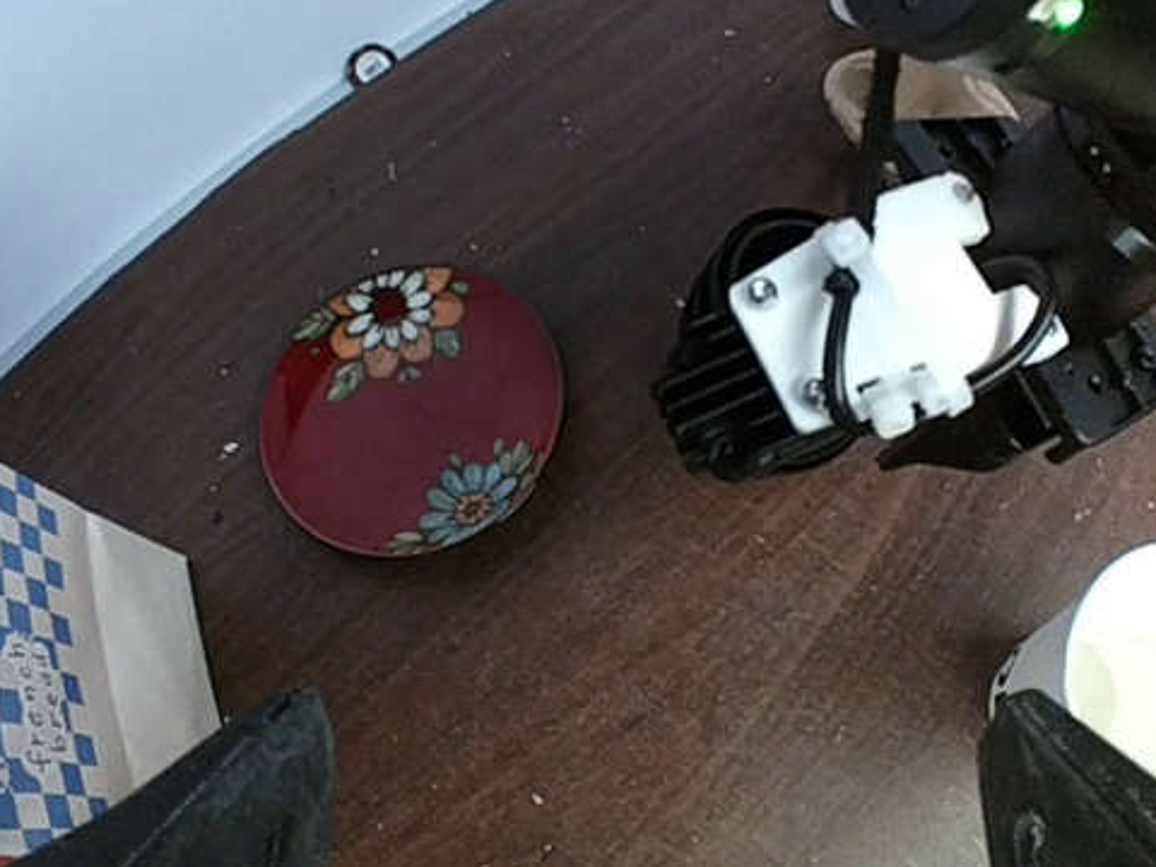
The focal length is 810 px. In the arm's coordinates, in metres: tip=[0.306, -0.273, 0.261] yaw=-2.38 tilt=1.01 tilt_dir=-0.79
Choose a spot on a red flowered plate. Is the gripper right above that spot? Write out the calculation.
Red flowered plate: at (417, 388)
Going straight down, the gripper lands at: (681, 784)
Error right in the image ≈ -0.130 m
Error up in the image ≈ 0.183 m
Image right, in the arm's axes = (cos(yaw), sin(yaw)) = (cos(-2.38), sin(-2.38)) = (-0.724, -0.690)
Image up, in the arm's axes = (-sin(yaw), cos(yaw)) = (0.690, -0.724)
Move = error right × image right + error up × image up = -0.130 × (-0.724, -0.690) + 0.183 × (0.690, -0.724) = (0.220, -0.043) m
Target = tip + move = (0.306, -0.273) + (0.220, -0.043) = (0.526, -0.316) m
Distance to move = √(0.220² + (-0.043)²) = 0.224 m
Lined up (within 0.02 m)? 0.224 ≥ 0.02, so no
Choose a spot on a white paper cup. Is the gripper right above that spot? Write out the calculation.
White paper cup: at (1128, 677)
Going straight down, the gripper lands at: (681, 784)
Error right in the image ≈ 0.190 m
Error up in the image ≈ 0.025 m
Image right, in the arm's axes = (cos(yaw), sin(yaw)) = (cos(-2.38), sin(-2.38)) = (-0.724, -0.690)
Image up, in the arm's axes = (-sin(yaw), cos(yaw)) = (0.690, -0.724)
Move = error right × image right + error up × image up = 0.190 × (-0.724, -0.690) + 0.025 × (0.690, -0.724) = (-0.120, -0.149) m
Target = tip + move = (0.306, -0.273) + (-0.120, -0.149) = (0.186, -0.422) m
Distance to move = √((-0.120)² + (-0.149)²) = 0.191 m
Lined up (within 0.02 m)? 0.191 ≥ 0.02, so no
